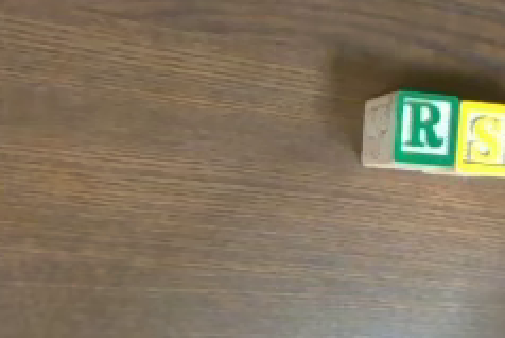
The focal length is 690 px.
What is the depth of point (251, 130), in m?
0.298
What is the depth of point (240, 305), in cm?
30.4
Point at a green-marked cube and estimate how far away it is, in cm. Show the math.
Pixel: (410, 115)
Edges: (363, 127), (454, 133)
Apparent size = √((454 - 363)² + (133 - 127)²) = 91 px
Real size ≈ 3.9 cm
Depth = focal length × real size / apparent size = 690 × 3.9 / 91 = 29.6 cm
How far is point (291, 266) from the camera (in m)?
0.310
